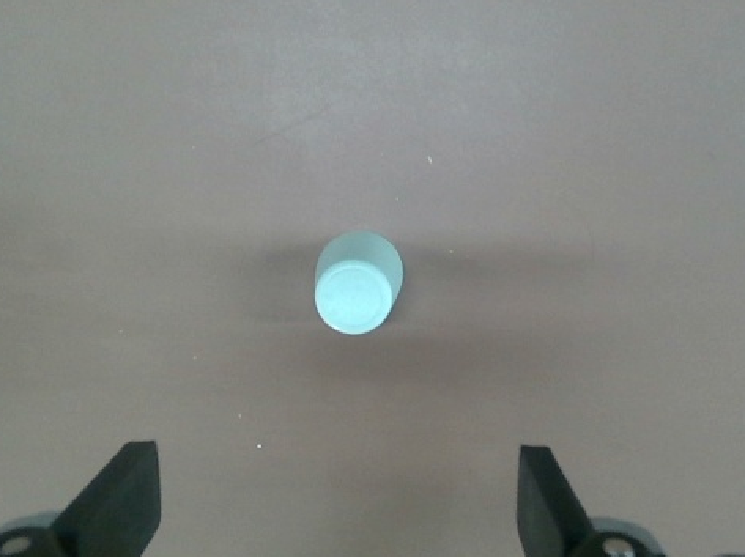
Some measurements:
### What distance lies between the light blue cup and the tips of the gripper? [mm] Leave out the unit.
278

